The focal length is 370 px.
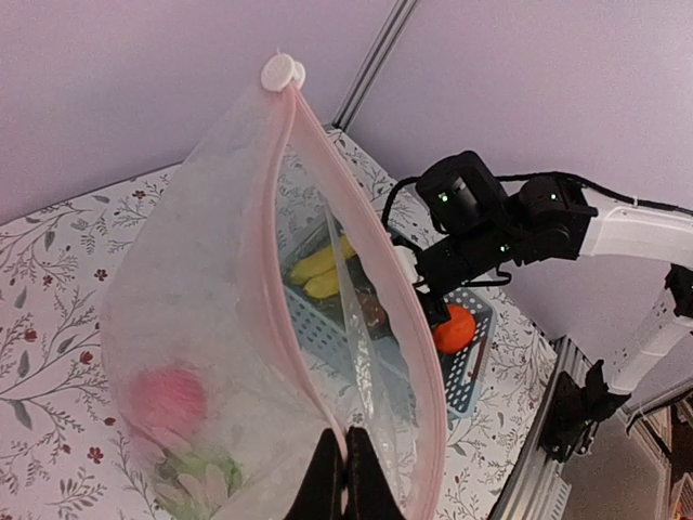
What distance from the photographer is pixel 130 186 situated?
47.7 centimetres

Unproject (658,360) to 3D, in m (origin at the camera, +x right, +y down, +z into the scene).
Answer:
(0.460, 0.153, 0.386)

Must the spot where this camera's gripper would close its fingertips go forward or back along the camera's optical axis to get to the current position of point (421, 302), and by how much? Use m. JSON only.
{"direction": "forward", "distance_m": 0.289}

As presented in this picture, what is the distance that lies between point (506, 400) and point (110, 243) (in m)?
0.635

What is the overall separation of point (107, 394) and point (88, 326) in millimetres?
83

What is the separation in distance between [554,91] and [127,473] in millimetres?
840

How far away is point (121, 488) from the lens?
0.861ft

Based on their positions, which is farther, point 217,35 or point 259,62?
point 259,62

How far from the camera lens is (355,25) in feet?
2.016

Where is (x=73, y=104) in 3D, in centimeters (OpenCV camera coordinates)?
(-32.5, -18.1, 33.7)

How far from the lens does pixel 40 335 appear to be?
0.306 meters

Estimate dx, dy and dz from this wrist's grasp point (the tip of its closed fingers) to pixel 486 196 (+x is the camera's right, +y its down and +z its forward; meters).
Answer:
(0.135, -0.107, 0.235)

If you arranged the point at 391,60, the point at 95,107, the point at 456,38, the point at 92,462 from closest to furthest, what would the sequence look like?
the point at 92,462 < the point at 95,107 < the point at 456,38 < the point at 391,60

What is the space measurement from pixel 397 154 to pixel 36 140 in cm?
70.7

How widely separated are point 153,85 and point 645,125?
79.5cm

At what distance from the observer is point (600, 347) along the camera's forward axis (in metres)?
0.684

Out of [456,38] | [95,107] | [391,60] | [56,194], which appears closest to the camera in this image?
[95,107]

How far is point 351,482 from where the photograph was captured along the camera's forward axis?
0.234ft

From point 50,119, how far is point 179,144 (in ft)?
0.760

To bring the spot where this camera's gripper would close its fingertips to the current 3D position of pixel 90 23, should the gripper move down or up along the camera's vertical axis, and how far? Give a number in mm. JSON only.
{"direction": "up", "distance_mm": 301}

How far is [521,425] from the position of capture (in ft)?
1.693

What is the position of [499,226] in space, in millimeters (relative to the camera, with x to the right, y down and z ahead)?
(154, -28, 340)

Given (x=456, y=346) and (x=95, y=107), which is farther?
(x=456, y=346)

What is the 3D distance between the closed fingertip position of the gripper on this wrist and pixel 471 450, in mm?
460

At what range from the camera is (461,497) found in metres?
0.400

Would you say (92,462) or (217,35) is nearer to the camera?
(92,462)

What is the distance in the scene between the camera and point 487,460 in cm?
45.1
